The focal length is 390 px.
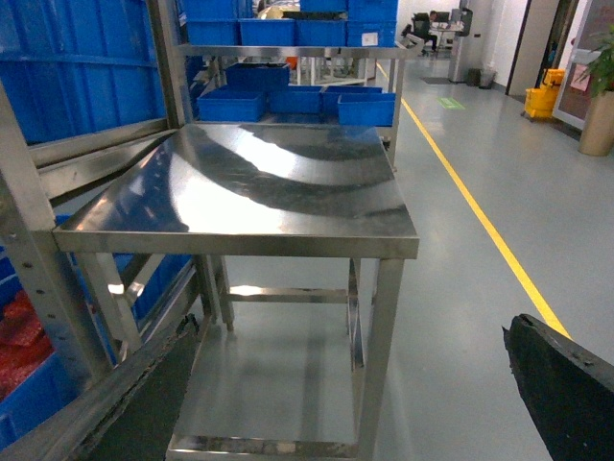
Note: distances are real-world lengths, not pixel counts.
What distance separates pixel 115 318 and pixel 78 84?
1.589 ft

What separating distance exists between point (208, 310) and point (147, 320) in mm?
330

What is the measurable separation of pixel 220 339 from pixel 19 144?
1084 millimetres

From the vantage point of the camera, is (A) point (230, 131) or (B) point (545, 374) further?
(A) point (230, 131)

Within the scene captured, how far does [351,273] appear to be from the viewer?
1.357 m

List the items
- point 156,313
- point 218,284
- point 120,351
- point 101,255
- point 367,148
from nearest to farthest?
point 101,255 < point 120,351 < point 367,148 < point 156,313 < point 218,284

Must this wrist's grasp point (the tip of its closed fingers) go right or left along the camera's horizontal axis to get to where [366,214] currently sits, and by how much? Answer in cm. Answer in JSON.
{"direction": "right", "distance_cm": 7.6}

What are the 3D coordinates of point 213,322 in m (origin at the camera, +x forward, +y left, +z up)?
(1.485, 0.389, -0.322)

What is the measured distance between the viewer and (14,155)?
1.634ft

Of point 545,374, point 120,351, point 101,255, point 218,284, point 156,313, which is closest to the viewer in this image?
point 545,374

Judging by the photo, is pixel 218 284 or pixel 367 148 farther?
pixel 218 284

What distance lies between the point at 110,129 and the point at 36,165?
271 mm

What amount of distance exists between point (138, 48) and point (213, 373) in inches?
40.03

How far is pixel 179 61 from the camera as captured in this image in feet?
3.354

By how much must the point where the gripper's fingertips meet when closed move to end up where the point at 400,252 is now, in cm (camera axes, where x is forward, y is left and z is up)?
(46.6, -11.7, 0.3)

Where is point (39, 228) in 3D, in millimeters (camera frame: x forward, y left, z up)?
(545, 391, 15)

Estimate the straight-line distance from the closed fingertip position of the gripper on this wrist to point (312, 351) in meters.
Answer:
1.371

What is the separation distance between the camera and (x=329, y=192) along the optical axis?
2.300 feet

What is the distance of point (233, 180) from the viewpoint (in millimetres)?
753

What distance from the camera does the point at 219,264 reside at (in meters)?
1.322

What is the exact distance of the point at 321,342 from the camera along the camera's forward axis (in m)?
1.455

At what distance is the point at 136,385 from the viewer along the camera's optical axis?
7.2 centimetres

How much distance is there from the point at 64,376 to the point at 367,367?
596mm

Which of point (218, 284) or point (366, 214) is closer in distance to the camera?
point (366, 214)

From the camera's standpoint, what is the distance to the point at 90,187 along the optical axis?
687mm

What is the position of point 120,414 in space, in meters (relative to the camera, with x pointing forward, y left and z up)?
(0.066, 0.033, -0.030)

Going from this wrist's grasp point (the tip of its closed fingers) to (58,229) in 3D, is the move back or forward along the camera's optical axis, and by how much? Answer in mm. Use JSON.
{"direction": "forward", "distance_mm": 470}
